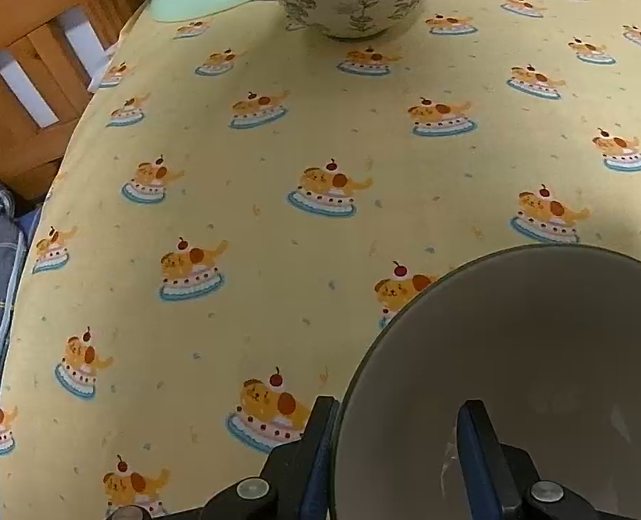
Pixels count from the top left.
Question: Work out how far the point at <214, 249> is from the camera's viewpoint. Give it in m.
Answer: 0.217 meters

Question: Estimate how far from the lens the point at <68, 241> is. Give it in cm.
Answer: 24.1 centimeters

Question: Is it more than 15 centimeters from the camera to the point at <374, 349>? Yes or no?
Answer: no

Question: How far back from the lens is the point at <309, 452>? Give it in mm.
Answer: 89 millimeters

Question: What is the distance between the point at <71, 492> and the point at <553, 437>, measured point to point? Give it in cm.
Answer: 22.3 centimeters

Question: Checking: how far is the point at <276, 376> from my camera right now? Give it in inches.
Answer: 7.1 inches

